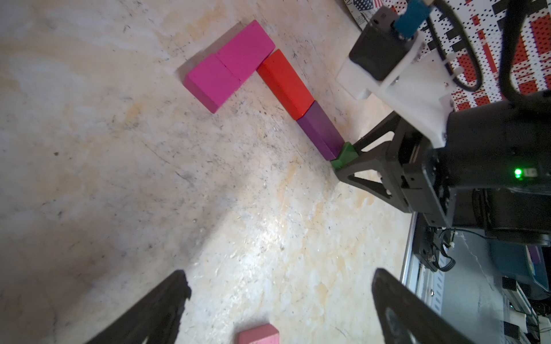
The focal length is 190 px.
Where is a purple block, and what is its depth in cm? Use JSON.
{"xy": [316, 124], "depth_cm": 20.6}
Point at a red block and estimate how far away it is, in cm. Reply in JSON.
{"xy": [280, 76], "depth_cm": 18.6}
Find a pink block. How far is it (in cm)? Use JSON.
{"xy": [242, 55], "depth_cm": 16.3}
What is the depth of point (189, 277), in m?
0.134
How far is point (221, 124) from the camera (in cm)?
16.1
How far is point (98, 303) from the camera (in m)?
0.108
